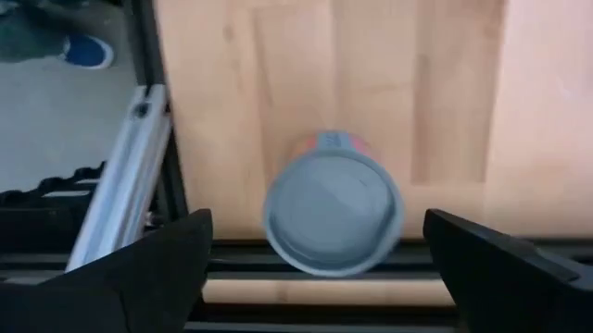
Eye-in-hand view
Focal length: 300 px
end effector lateral offset to the upright can at (x=334, y=215) ... 1 centimetre right
